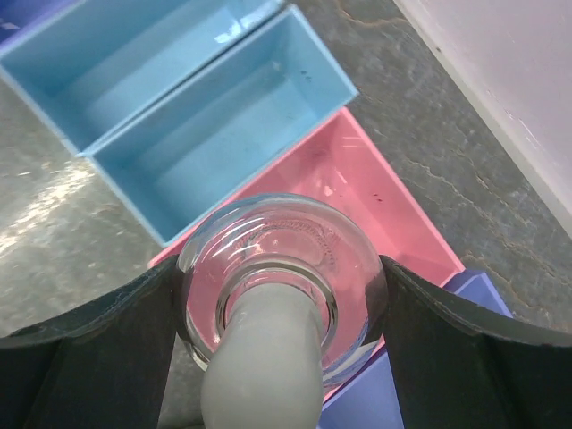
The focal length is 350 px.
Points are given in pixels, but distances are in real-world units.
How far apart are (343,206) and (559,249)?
0.25m

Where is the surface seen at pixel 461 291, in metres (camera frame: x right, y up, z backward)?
(0.137, -0.059, -0.268)

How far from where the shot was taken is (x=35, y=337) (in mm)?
67

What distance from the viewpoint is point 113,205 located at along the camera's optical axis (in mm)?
281

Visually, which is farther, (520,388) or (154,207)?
(154,207)

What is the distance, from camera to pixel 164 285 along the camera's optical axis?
12.1 cm

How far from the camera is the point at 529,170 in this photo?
0.36 meters

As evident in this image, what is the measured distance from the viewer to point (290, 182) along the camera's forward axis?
30.5 cm

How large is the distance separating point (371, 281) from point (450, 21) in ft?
1.03

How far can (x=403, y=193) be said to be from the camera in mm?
247

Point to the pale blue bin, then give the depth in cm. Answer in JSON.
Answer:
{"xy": [223, 134], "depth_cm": 29.4}

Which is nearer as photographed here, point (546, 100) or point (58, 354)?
point (58, 354)

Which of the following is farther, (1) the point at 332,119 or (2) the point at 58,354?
(1) the point at 332,119

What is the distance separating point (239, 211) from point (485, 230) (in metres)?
0.30

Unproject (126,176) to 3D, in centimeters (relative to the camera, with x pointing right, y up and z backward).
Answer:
(-12.1, 3.0, -26.6)

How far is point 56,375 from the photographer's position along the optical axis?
0.06 metres

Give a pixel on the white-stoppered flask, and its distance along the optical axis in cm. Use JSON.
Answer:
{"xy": [295, 228], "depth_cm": 12.5}

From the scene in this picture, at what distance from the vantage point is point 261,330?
3.27 inches

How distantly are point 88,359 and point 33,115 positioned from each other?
27.3 cm
